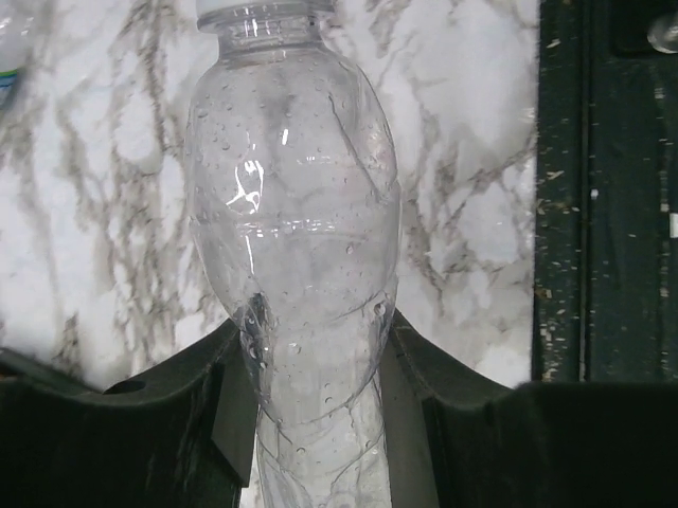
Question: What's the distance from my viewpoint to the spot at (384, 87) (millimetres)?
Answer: It's roughly 321 mm from the lens.

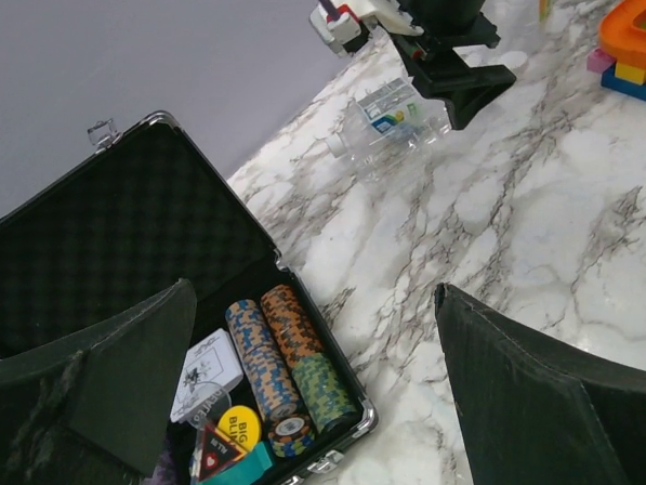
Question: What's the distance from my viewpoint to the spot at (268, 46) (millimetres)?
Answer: It's roughly 645 mm from the lens.

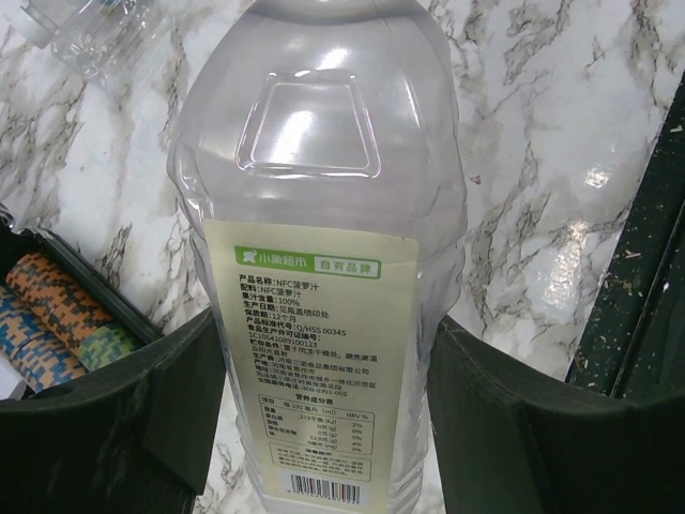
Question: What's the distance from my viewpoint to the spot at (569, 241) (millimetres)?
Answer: It's roughly 302 mm from the lens.

